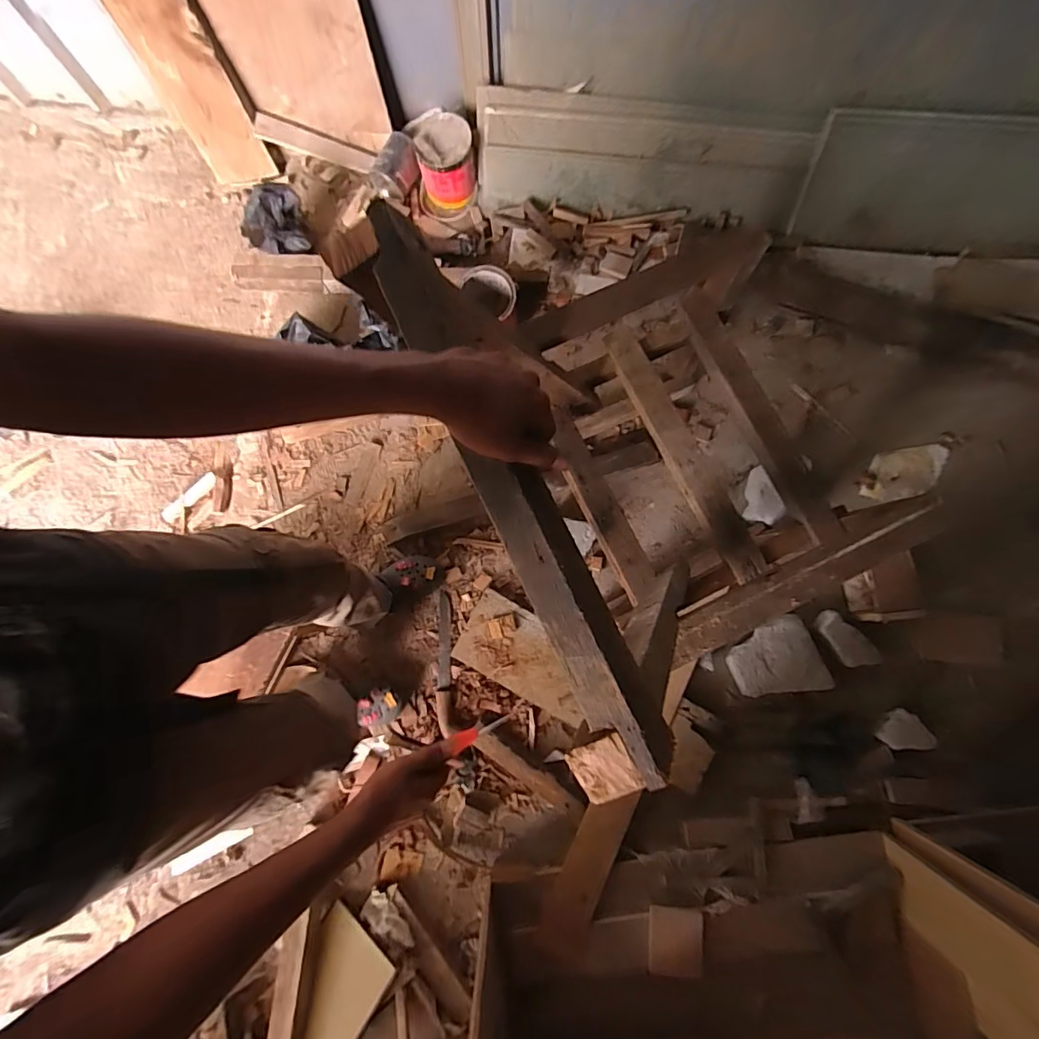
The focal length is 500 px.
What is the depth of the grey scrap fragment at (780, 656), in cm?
118.6
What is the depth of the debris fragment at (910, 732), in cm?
117.7
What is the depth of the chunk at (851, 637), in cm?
119.5
